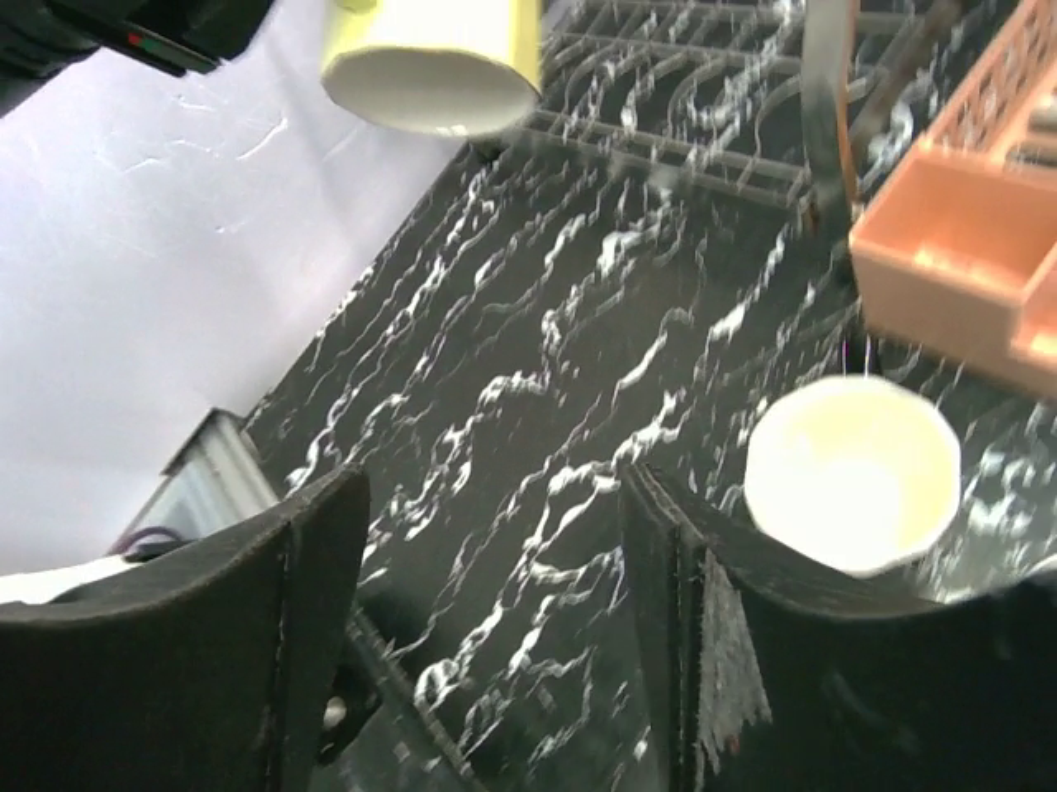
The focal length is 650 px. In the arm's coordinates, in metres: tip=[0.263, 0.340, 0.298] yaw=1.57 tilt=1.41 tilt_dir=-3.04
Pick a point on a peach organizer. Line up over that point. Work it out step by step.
Peach organizer: at (975, 248)
Going straight down, the gripper lands at: (769, 638)
Offset right in the image ≈ 0.158 m
Offset up in the image ≈ 0.196 m
Image right, in the arm's axes = (cos(yaw), sin(yaw)) = (cos(1.57), sin(1.57)) = (0.001, 1.000)
Image up, in the arm's axes = (-sin(yaw), cos(yaw)) = (-1.000, 0.001)
Move = offset right * image right + offset up * image up = 0.158 * (0.001, 1.000) + 0.196 * (-1.000, 0.001) = (-0.196, 0.158) m
Target = tip + move = (0.263, 0.340) + (-0.196, 0.158) = (0.067, 0.498) m
Distance to move = sqrt((-0.196)^2 + 0.158^2) = 0.252 m
Lined up before the move (within 0.02 m)? 0.252 >= 0.02, so no
